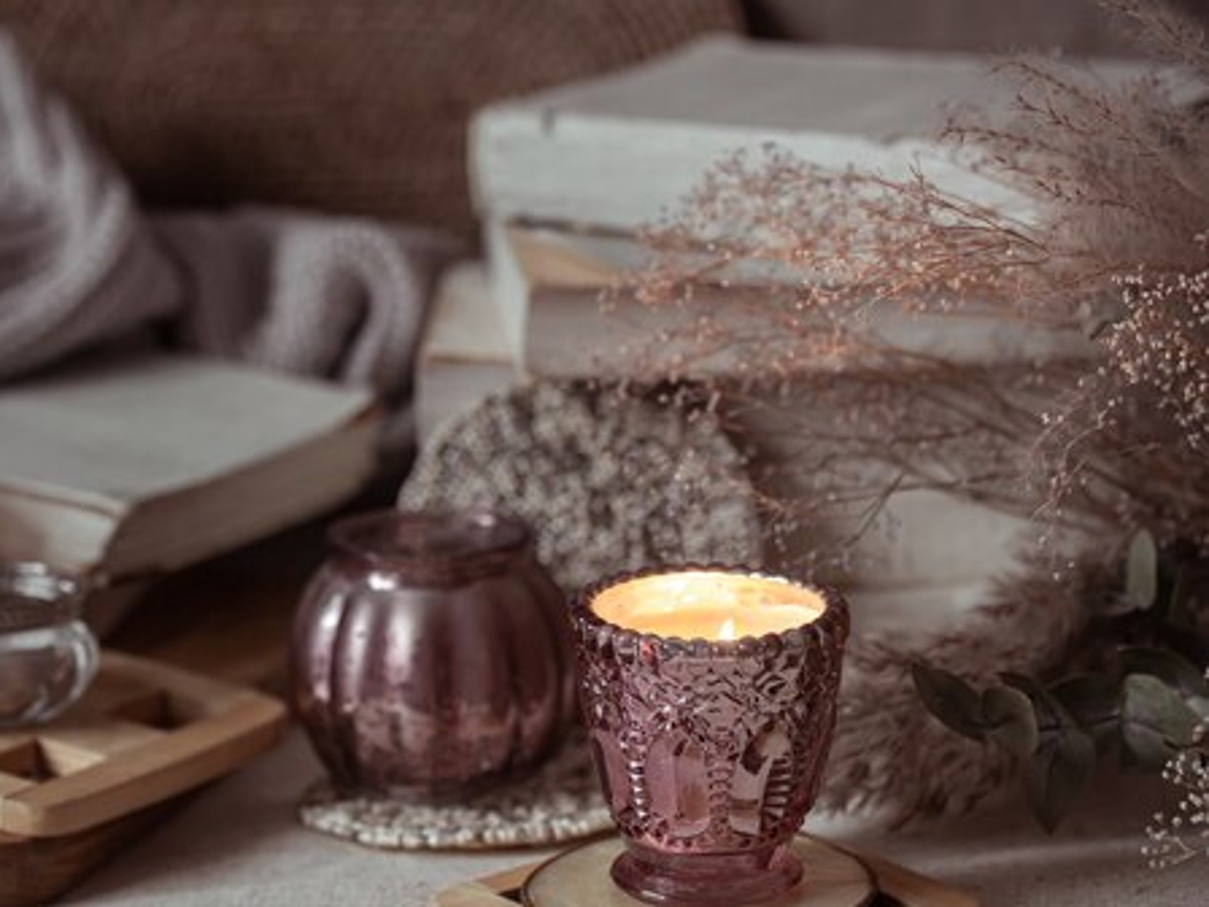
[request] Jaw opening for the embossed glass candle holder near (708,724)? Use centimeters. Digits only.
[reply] 6.1
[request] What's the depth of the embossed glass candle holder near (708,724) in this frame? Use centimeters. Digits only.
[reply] 93.0
